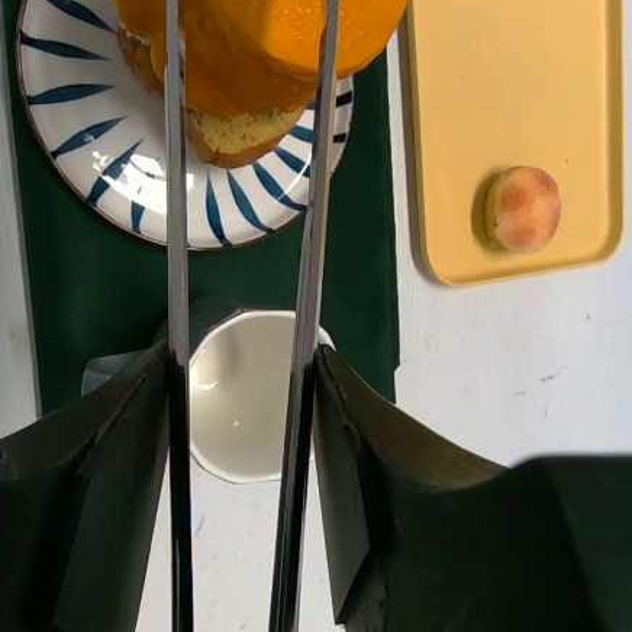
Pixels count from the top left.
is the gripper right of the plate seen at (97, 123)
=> yes
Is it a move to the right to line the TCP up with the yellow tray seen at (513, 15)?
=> yes
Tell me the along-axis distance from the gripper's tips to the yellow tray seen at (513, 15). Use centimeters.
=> 37.2 cm
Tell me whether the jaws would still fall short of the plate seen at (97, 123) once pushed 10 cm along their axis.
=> yes
